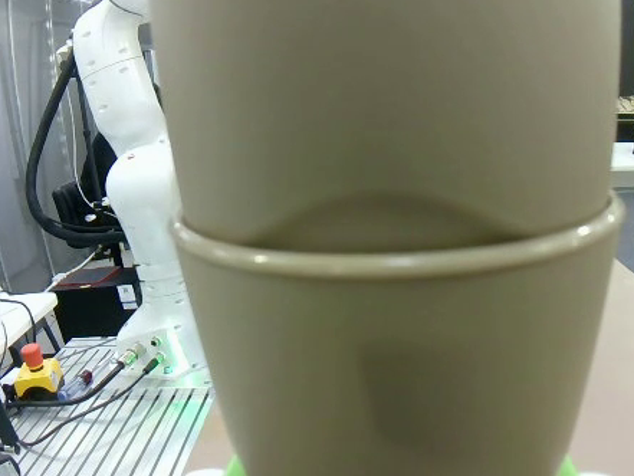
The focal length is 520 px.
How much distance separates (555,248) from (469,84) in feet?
0.076

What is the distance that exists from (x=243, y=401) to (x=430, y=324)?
0.108ft

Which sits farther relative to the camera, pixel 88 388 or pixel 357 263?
pixel 88 388

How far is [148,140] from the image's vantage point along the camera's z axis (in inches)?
31.87

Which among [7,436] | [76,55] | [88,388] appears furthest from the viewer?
[88,388]

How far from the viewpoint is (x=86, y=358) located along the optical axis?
3.162 feet

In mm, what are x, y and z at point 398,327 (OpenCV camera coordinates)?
(10, 11, 61)

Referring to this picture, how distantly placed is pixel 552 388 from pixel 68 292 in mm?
2458

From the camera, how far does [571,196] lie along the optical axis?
0.059m

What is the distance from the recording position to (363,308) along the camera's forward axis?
0.199 feet

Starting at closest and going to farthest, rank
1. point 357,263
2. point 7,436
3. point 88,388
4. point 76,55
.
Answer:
point 357,263, point 7,436, point 76,55, point 88,388

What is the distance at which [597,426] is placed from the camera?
0.404m

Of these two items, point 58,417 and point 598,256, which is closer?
point 598,256

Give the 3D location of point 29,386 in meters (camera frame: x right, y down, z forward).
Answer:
(-0.530, 0.259, 0.813)

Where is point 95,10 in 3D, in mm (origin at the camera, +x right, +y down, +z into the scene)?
(-366, -369, 733)

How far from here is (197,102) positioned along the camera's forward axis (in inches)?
2.47

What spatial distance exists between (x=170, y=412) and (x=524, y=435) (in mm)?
799

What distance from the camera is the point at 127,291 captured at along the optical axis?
215.2 cm

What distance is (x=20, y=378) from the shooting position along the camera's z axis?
31.96 inches

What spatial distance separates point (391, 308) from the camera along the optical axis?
0.197 ft

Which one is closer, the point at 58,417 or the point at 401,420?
the point at 401,420
